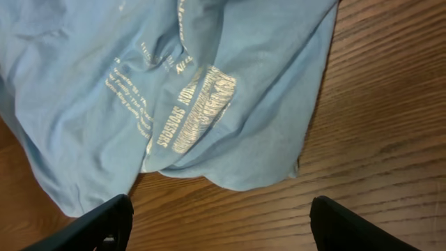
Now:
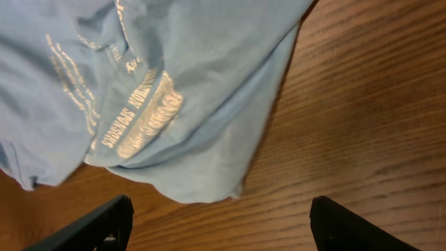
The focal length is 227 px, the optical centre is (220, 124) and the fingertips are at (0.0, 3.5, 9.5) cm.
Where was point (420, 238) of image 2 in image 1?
[421, 212]
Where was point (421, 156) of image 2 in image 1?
[421, 134]
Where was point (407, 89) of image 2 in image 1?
[407, 74]
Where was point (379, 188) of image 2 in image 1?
[383, 165]
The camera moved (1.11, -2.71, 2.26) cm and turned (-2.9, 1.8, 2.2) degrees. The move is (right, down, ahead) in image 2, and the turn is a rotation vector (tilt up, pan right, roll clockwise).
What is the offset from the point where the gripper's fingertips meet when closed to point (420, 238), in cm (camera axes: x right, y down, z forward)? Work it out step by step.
Match in image 1: (421, 212)
Lens distortion: small
Without the rotation = (421, 212) rotated by (2.9, -1.8, -2.2) degrees = (408, 190)
Parallax in y = 190 − 238 = -48 px
Pixels from centre = 190 − 124 = 66 px
Depth = (focal length × move down − pixels from centre × move ahead) ÷ parallax = (227 × (-2.71) − 66 × 2.26) ÷ (-48) = (-615.17 − 149.16) ÷ (-48) = -764.33 ÷ (-48) = 15.9 cm
Right of the camera = (x − centre x) × depth ÷ focal length = (420 − 220) × 15.9 ÷ 227 = 14.0 cm
Down from the camera = (y − centre y) × depth ÷ focal length = (238 − 124) × 15.9 ÷ 227 = 8.0 cm
From the fingertips = (right, down, depth) − fingertips = (14.0, 8.0, 15.9) − (0.0, 3.5, 9.5) = (14.0, 4.5, 6.4) cm
Between the fingers? no
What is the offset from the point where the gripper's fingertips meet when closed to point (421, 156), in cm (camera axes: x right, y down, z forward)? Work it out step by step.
Match in image 1: (421, 134)
Lens distortion: small
Without the rotation = (421, 134) rotated by (2.9, -1.8, -2.2) degrees = (409, 115)
Parallax in y = 115 − 156 = -41 px
Pixels from centre = 115 − 124 = -9 px
Depth = (focal length × move down − pixels from centre × move ahead) ÷ parallax = (227 × (-2.71) − (-9) × 2.26) ÷ (-41) = (-615.17 − (-20.34)) ÷ (-41) = -594.83 ÷ (-41) = 14.5 cm
Right of the camera ≈ 13.0 cm
Down from the camera ≈ 2.1 cm
From the fingertips = (right, down, depth) − fingertips = (13.0, 2.1, 14.5) − (0.0, 3.5, 9.5) = (13.0, -1.4, 5.0) cm
Between the fingers? no
